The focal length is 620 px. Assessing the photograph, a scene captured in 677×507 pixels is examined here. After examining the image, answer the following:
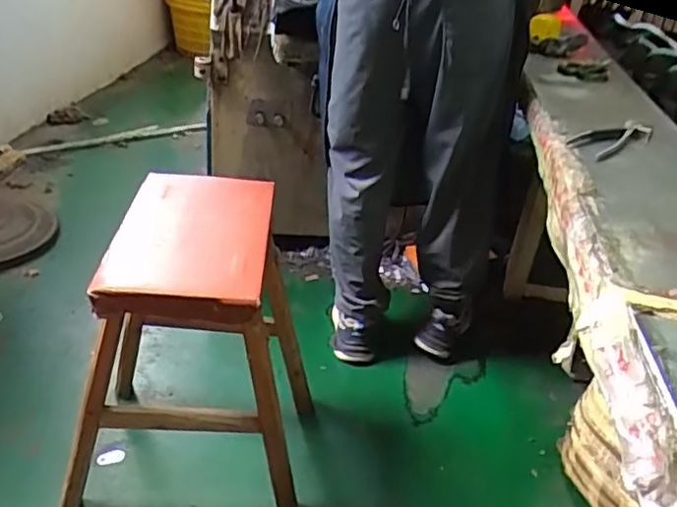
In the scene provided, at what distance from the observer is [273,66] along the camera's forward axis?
1.659 m

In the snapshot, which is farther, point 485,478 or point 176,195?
point 485,478

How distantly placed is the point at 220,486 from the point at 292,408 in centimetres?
21.6

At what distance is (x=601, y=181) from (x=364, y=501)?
2.389 feet

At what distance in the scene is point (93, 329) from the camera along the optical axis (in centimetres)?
153.0

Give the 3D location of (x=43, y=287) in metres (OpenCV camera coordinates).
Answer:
(-0.780, 0.090, 1.648)

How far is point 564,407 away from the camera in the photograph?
1513mm

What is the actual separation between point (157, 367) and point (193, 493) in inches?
15.09

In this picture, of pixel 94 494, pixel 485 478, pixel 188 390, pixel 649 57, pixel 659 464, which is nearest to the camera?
pixel 659 464

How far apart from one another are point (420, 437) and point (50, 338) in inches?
35.22

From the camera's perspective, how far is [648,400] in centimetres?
47.8

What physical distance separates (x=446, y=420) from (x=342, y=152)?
63.5 centimetres

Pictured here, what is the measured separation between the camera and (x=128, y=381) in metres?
1.339

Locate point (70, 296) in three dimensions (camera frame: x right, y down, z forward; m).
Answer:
(-0.706, 0.113, 1.639)

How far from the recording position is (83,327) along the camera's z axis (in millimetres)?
1545

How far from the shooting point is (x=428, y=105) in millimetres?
1235

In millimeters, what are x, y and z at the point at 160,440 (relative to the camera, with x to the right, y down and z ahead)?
(-340, 358, 1190)

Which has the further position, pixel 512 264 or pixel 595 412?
pixel 512 264

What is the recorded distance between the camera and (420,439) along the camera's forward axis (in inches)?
52.52

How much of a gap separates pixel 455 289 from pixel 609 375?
95.4 cm

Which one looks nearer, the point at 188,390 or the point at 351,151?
the point at 351,151

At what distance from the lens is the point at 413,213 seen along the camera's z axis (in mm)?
2066

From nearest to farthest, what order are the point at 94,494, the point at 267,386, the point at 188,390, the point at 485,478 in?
1. the point at 267,386
2. the point at 94,494
3. the point at 485,478
4. the point at 188,390
